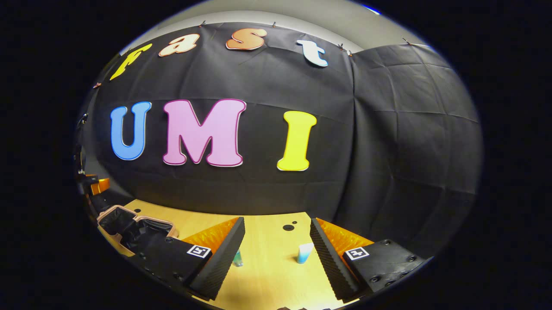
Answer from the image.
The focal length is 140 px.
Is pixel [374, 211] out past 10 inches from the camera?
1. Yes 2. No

1

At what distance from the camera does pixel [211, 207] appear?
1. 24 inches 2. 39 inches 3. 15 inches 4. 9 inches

1

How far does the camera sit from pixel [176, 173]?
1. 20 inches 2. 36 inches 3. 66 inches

1

